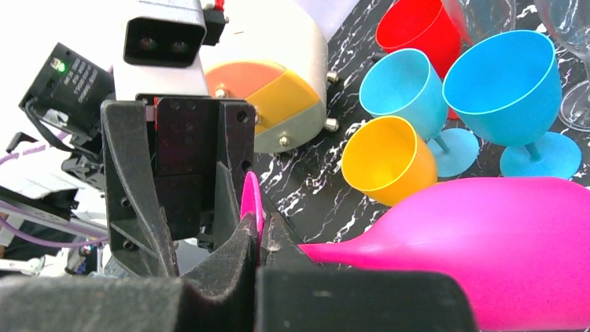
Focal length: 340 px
Identify whether the red cup at (x=399, y=31) is left or right of the gripper in the image.
Answer: Right
If we only count the gripper's forward direction, how far is the red cup at (x=399, y=31) from the fingertips? No need to be exact.
Answer: 0.34 m
from the fingertips, is the yellow cup at (x=389, y=167) under 0.5 m away
(Y/N)
Answer: Y
